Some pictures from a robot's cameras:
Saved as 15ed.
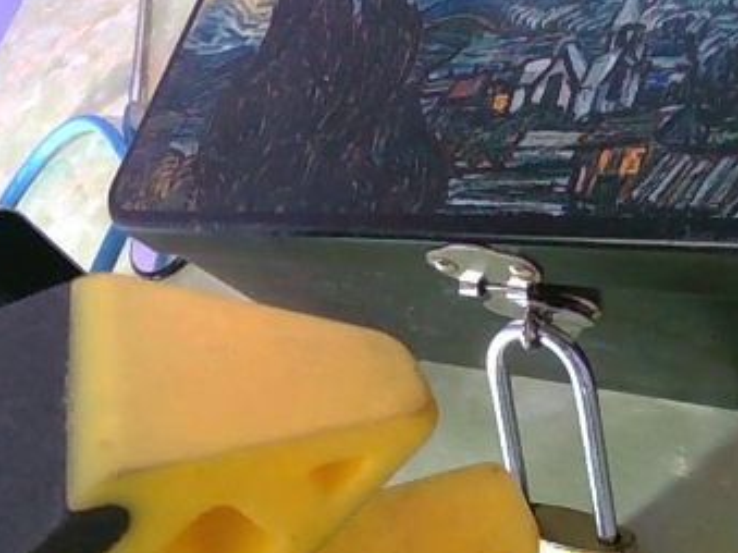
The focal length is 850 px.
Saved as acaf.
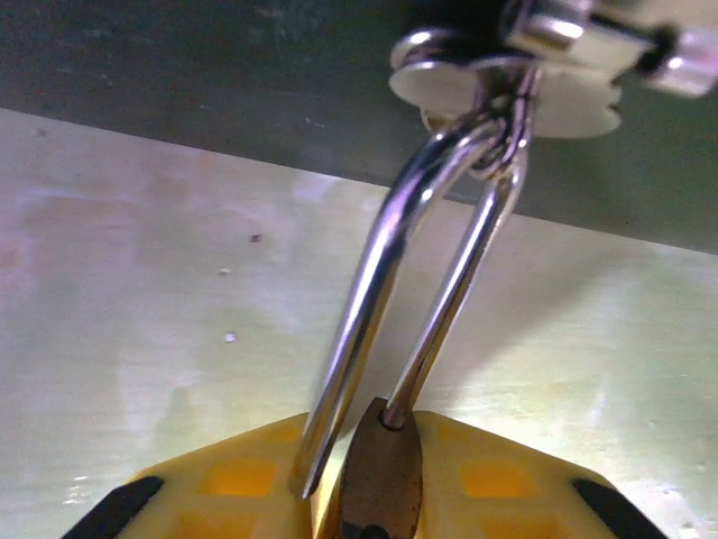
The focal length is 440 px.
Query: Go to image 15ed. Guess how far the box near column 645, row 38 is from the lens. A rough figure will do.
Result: 14 centimeters
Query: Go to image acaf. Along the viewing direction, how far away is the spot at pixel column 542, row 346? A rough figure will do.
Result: 11 centimeters
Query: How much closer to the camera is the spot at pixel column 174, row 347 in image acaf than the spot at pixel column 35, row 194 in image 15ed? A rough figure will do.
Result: 37 centimeters
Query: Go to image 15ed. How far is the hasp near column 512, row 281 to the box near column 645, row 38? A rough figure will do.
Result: 5 centimeters
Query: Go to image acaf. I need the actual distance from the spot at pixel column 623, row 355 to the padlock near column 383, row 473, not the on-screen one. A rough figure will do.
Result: 7 centimeters
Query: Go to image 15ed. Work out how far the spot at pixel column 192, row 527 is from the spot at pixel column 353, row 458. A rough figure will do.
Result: 2 centimeters
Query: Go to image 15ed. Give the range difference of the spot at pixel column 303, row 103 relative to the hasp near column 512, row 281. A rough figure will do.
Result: 4 centimeters
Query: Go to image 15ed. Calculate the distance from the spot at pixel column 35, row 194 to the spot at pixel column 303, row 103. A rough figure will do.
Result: 32 centimeters
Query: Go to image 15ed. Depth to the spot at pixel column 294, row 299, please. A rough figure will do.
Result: 23 centimeters
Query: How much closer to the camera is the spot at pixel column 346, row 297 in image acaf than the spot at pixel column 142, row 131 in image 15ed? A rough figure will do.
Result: 13 centimeters
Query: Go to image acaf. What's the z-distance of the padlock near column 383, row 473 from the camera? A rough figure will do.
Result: 8 centimeters
